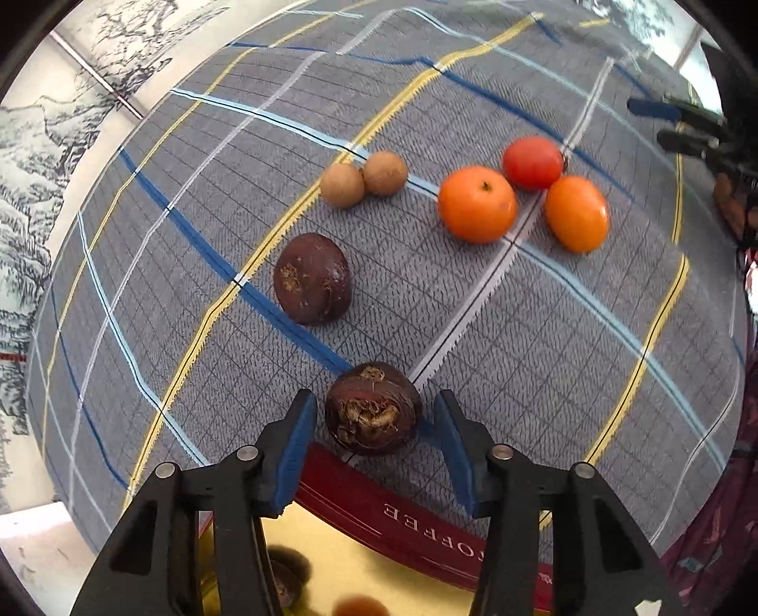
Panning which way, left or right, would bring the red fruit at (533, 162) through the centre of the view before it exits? Right
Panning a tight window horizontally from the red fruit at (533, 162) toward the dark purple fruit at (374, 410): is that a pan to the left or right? Left
